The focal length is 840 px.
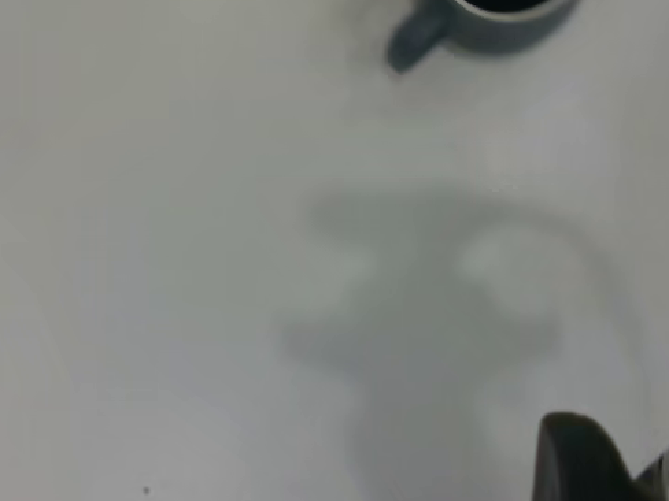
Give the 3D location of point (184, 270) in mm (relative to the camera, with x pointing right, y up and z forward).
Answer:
(-97, -13, 546)

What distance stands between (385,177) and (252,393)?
16.5 cm

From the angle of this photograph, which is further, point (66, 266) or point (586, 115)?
point (66, 266)

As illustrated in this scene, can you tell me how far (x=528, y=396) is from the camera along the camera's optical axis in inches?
20.57

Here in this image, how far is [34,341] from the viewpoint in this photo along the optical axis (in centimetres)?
56.2

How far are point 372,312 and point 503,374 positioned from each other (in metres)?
0.09

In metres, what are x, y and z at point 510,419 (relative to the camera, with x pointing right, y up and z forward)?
(0.111, -0.107, 0.525)

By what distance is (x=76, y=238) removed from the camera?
1.815 feet

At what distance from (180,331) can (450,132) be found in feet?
0.71

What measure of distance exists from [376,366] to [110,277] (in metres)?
0.18

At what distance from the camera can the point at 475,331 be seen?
0.52 meters

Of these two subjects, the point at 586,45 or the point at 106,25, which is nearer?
the point at 586,45

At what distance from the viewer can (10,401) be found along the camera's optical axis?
0.57 m

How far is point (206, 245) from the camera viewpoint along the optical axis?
543mm

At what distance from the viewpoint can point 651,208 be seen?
50.6cm

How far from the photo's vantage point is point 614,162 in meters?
0.51

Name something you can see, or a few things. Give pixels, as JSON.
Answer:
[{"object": "cup", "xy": [510, 7]}]
